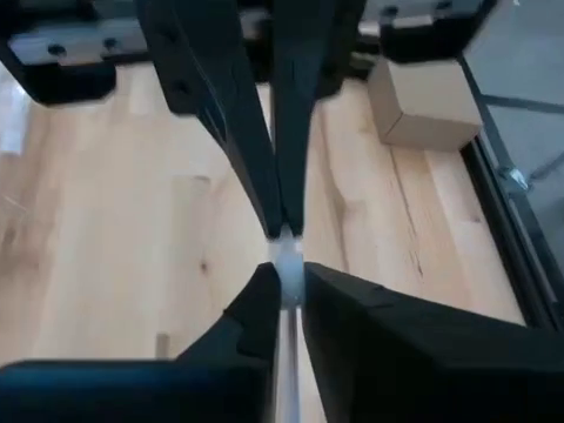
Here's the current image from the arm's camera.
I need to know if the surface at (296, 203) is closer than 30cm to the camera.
yes

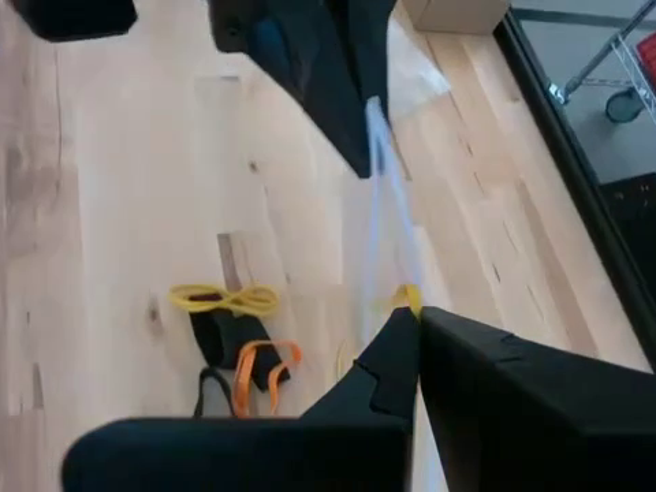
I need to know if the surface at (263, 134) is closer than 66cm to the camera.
yes

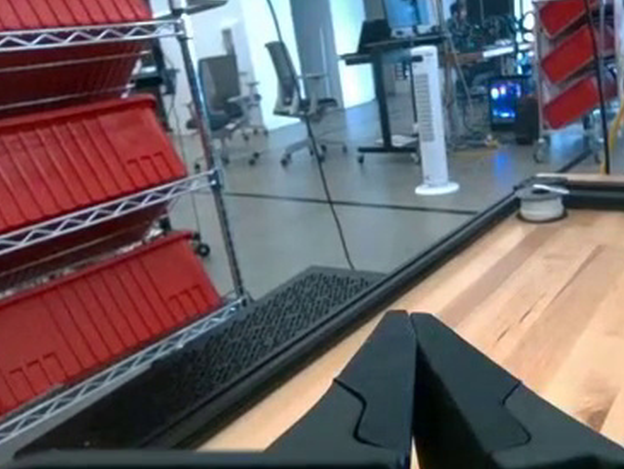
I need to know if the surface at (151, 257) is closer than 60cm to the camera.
no

